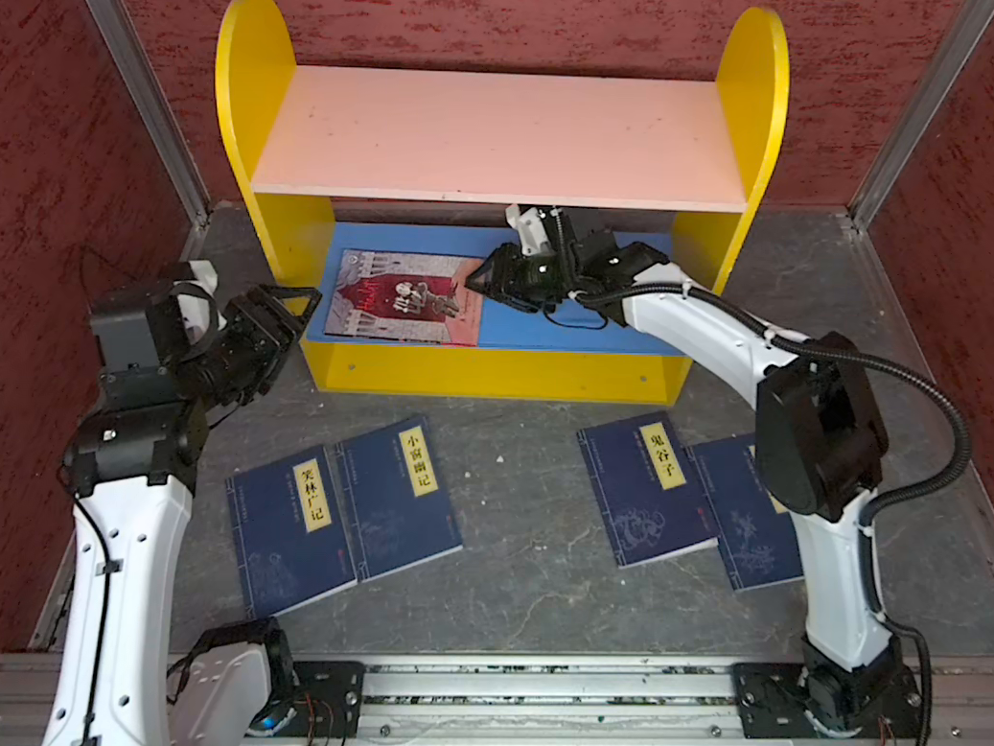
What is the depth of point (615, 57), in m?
1.022
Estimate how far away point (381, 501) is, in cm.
89.4
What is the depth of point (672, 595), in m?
0.830
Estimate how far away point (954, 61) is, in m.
1.019
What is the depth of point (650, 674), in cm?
78.0
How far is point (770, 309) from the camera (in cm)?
112.8
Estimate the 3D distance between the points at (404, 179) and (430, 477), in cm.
42.2
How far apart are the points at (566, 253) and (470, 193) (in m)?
0.130
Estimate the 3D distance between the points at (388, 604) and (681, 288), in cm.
51.3
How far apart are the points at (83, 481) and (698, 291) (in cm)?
51.7
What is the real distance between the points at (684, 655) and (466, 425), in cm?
38.5
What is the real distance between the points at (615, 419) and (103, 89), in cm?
86.4
